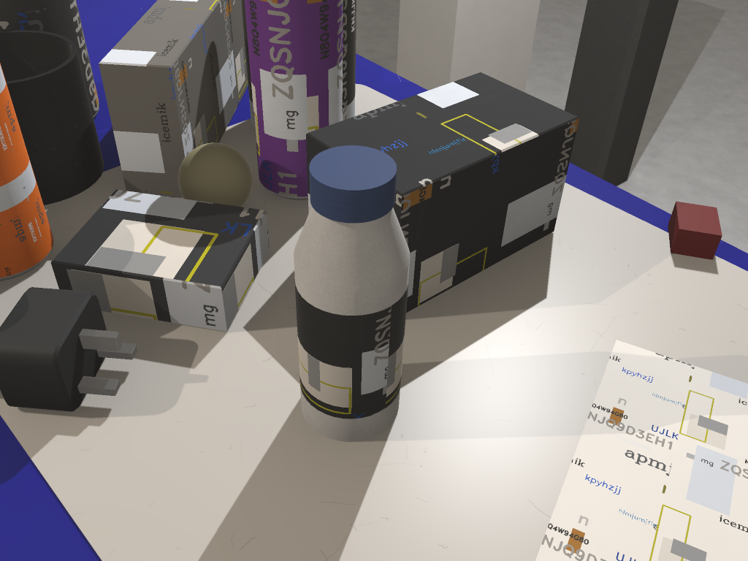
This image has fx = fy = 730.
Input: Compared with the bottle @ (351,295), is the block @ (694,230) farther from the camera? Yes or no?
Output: yes
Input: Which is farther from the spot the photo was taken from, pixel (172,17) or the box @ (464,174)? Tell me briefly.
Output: Probably pixel (172,17).
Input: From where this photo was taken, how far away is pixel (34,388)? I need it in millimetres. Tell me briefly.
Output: Around 305 mm.
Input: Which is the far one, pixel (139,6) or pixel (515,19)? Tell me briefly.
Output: Pixel (515,19) is the farther one.
